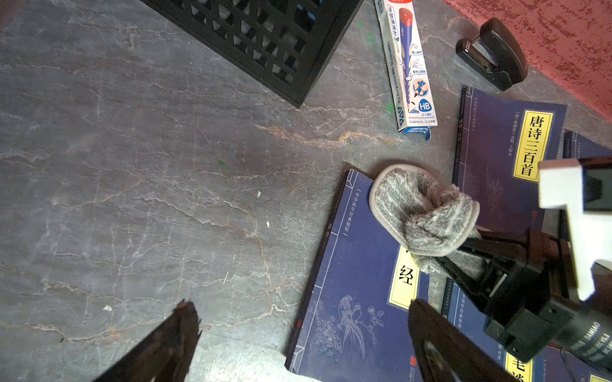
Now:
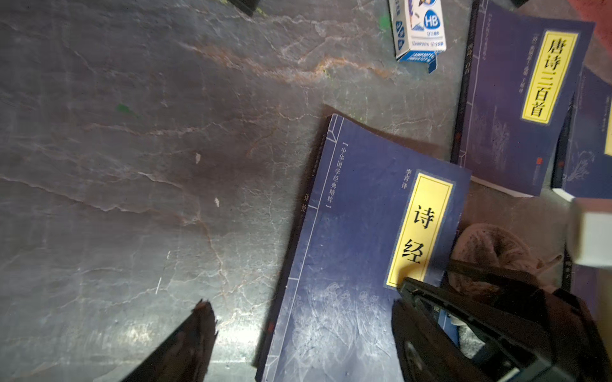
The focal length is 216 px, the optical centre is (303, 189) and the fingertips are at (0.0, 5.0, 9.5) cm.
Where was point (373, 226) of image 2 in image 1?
[378, 253]
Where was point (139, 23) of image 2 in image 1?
[235, 115]
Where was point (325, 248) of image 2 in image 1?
[342, 266]
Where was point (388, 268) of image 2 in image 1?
[390, 288]
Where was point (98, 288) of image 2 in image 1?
[191, 273]
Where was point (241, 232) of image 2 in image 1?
[282, 247]
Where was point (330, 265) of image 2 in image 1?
[345, 280]
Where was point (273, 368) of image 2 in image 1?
[299, 357]
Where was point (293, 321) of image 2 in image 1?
[316, 321]
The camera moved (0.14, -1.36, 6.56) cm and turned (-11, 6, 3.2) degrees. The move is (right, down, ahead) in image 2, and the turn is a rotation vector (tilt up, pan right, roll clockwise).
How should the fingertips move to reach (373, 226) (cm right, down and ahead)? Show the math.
Match in image 1: (378, 253)
Lens distortion: small, but non-square pixels can throw off triangulation
Depth by eye ≈ 17.7 cm
Right of the camera ≈ 5.8 cm
Down from the camera ≈ 2.8 cm
Offset = (right, down, depth) - fingertips = (5.8, 2.8, 17.7) - (0.0, 5.0, 9.5) = (5.8, -2.2, 8.2) cm
Would the fingertips close on that exact spot? no
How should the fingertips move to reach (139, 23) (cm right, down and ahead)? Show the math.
Match in image 1: (235, 115)
Lens distortion: small
Corrected for the turn = (235, 115) rotated by (11, -6, -3.2) degrees = (196, 65)
Shift in x = 196 - 139 = 57 px
Pixels from centre = 196 - 303 = -107 px
Depth = (focal length × move right - pixels from centre × move ahead) / shift = (216 × 0.14 - (-107) × 6.56) / 57 = (30.24 - (-701.92)) / 57 = 732.16 / 57 = 12.8 cm
Right of the camera ≈ -9.8 cm
Down from the camera ≈ -9.3 cm
Offset = (right, down, depth) - fingertips = (-9.8, -9.3, 12.8) - (0.0, 5.0, 9.5) = (-9.8, -14.3, 3.3) cm
Would the fingertips close on that exact spot? no
